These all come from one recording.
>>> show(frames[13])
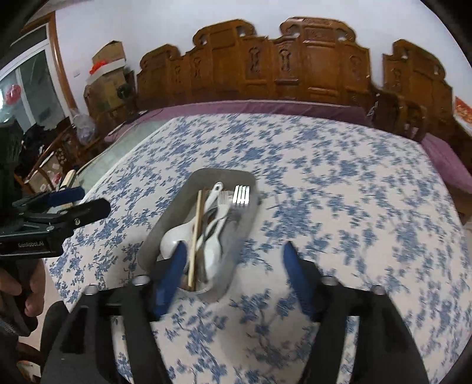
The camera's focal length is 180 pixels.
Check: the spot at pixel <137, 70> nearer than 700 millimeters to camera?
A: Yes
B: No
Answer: B
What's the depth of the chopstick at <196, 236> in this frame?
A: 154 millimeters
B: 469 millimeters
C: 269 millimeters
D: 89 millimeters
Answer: C
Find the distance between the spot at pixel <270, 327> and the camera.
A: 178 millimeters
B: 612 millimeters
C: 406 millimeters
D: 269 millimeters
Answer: A
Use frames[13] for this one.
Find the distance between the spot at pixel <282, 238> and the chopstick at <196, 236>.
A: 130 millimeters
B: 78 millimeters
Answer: A
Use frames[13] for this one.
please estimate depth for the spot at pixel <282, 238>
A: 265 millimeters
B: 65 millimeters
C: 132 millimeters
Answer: A
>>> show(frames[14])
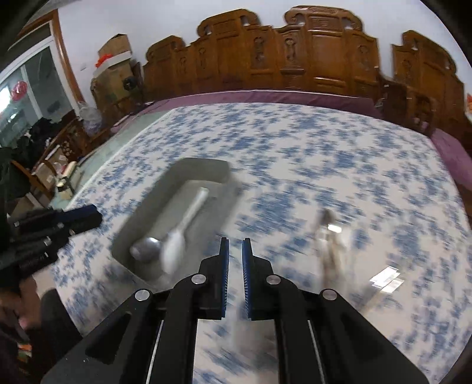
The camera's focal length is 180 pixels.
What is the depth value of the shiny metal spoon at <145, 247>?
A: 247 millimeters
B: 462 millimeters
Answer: A
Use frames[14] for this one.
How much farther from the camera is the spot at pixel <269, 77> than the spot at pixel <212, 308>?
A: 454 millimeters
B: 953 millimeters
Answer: B
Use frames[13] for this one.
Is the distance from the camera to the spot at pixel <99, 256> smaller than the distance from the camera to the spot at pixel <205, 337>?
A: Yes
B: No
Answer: B
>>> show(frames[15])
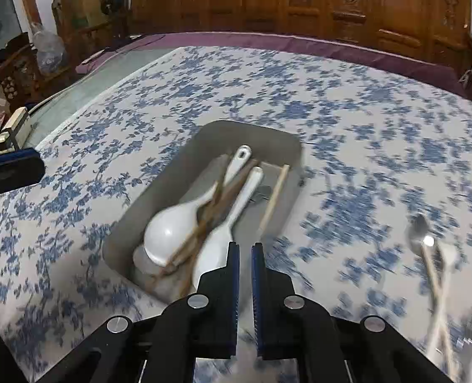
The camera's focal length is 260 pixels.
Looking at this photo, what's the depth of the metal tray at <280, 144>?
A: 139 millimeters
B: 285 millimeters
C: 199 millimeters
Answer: B
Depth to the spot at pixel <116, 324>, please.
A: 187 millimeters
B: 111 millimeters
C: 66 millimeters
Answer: C
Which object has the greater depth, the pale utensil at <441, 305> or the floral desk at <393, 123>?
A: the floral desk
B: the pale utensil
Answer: A
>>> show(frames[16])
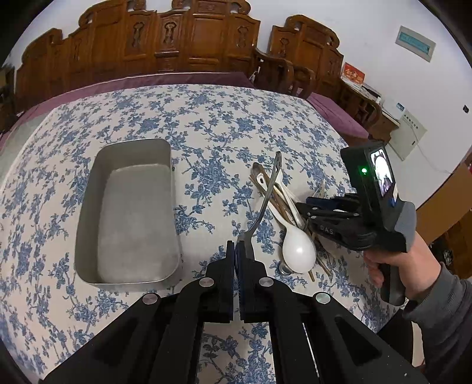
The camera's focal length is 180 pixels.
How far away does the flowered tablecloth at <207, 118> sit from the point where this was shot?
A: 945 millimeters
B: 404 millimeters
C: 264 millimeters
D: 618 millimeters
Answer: B
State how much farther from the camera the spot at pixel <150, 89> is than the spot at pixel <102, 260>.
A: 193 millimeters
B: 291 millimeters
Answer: B
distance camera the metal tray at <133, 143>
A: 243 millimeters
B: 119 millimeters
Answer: A
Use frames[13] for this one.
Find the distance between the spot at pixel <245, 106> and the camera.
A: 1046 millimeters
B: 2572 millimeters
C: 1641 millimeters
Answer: A
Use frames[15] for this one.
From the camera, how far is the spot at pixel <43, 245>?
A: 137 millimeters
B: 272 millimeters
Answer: B
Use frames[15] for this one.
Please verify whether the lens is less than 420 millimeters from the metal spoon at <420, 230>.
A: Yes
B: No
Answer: A
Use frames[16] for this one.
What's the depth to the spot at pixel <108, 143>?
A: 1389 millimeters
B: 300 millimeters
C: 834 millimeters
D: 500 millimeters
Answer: B
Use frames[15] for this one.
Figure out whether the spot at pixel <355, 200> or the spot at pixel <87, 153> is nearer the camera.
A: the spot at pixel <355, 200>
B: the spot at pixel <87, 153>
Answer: A
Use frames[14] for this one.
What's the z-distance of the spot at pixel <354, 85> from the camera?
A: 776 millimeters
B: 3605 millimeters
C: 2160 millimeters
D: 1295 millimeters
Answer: A
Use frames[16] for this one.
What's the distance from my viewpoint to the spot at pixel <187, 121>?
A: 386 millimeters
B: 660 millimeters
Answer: A
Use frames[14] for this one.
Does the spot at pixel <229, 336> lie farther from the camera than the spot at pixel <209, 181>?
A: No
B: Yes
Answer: A
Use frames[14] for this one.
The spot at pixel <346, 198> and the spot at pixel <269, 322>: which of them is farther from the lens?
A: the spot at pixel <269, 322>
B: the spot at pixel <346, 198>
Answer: B
